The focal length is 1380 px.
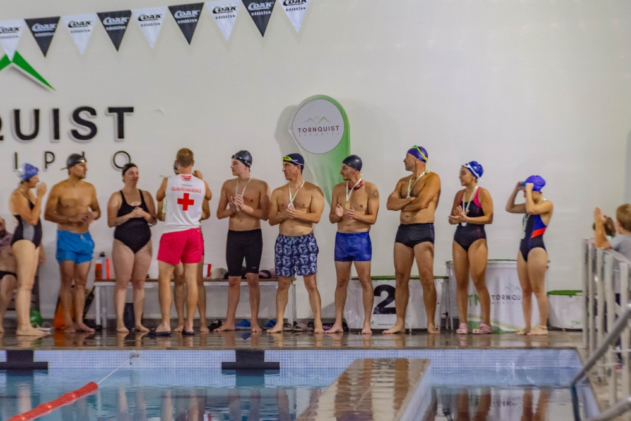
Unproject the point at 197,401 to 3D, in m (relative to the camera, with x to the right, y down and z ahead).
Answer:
(-0.86, 1.39, 10.09)

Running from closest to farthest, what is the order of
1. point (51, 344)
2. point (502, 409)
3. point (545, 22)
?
1. point (502, 409)
2. point (51, 344)
3. point (545, 22)

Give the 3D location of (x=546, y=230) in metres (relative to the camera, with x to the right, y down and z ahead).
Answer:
(2.87, 0.24, 17.16)

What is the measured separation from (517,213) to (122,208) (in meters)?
4.51

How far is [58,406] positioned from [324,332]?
5.83 m

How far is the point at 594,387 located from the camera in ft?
29.8

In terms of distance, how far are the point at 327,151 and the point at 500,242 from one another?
2440 mm

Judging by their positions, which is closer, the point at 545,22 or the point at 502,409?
the point at 502,409

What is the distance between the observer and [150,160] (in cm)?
1859

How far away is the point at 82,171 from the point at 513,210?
4.86 metres

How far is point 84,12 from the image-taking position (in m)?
18.7

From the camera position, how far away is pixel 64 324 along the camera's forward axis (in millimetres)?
17406

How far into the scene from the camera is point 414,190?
14961 millimetres

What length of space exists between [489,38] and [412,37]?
0.99 m

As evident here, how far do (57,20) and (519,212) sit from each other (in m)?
7.41

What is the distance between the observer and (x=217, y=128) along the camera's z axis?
60.1ft

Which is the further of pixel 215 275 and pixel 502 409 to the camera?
pixel 215 275

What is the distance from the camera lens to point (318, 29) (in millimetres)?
17859

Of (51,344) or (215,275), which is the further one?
(215,275)

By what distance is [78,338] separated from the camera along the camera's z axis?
14.9 metres

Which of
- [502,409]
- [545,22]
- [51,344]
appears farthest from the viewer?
[545,22]

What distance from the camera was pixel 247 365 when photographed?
12.6 meters

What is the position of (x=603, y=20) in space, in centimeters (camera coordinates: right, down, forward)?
(347, -229, 1666)
